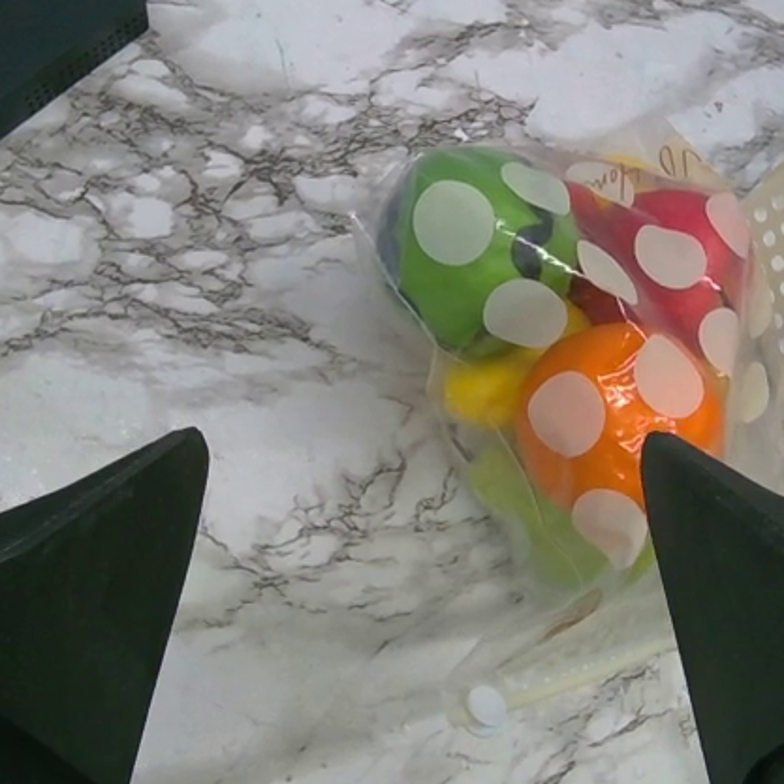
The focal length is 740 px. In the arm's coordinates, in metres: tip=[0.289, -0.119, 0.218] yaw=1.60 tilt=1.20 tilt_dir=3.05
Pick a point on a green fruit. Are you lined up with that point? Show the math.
Green fruit: at (480, 234)
Going straight down, the gripper lands at: (304, 528)
Error right in the picture ≈ 0.040 m
Error up in the picture ≈ 0.091 m
Picture right, in the arm's axes = (cos(yaw), sin(yaw)) = (cos(1.60), sin(1.60)) = (-0.029, 1.000)
Picture up, in the arm's axes = (-sin(yaw), cos(yaw)) = (-1.000, -0.029)
Move = error right × picture right + error up × picture up = 0.040 × (-0.029, 1.000) + 0.091 × (-1.000, -0.029) = (-0.092, 0.037) m
Goal = tip + move = (0.289, -0.119) + (-0.092, 0.037) = (0.197, -0.082) m
Distance to move = √((-0.092)² + 0.037²) = 0.099 m
Lined up (within 0.02 m)? 0.099 ≥ 0.02, so no
